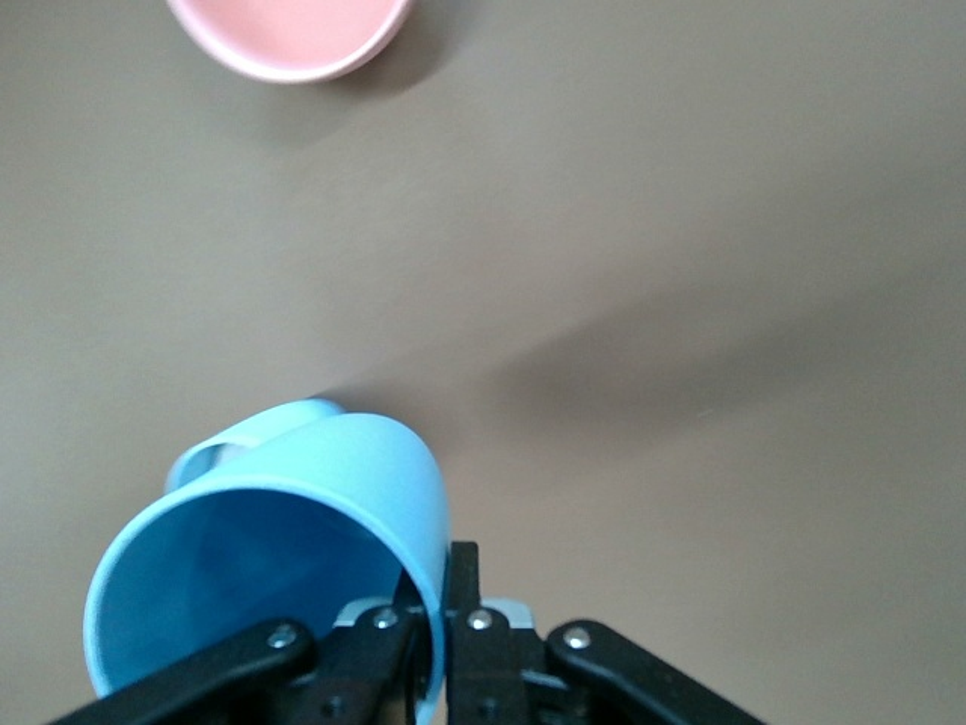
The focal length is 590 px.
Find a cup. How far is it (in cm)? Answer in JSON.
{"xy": [296, 514], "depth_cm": 21.1}
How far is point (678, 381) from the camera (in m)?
0.363
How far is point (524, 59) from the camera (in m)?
0.327
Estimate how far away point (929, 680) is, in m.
0.396
